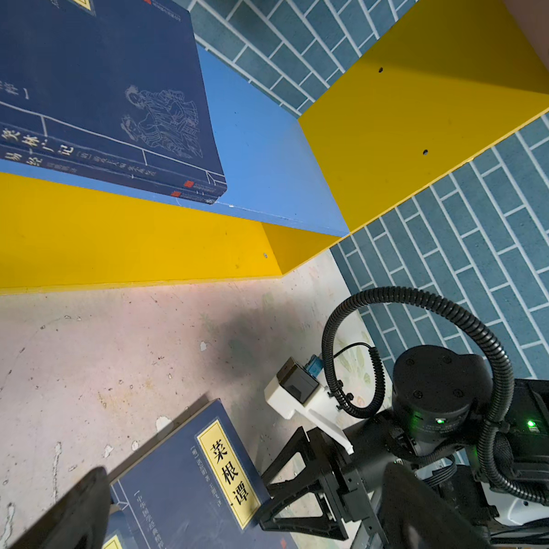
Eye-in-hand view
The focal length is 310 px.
Prompt: If one sentence says the top navy book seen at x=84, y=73 is not left of centre and another says the top navy book is not right of centre, which sentence is correct, the second or the first? Return JSON.
Response: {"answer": "the second"}

Prompt: Would shoving the top navy book leftward bring it closer to the middle of the picture? Return JSON.
Response: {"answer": "no"}

